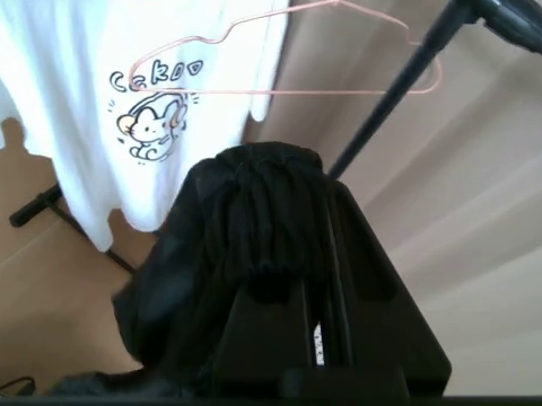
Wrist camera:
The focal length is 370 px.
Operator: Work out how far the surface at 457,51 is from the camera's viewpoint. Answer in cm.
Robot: From where the picture was taken, the surface at 457,51 is about 53.5 centimeters away.
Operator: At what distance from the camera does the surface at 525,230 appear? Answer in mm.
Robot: The surface at 525,230 lies at roughly 671 millimeters from the camera.
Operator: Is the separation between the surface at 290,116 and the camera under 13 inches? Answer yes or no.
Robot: No.
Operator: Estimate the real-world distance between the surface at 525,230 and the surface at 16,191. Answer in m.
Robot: The surface at 525,230 and the surface at 16,191 are 1.495 meters apart.
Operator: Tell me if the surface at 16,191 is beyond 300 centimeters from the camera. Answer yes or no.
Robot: No.
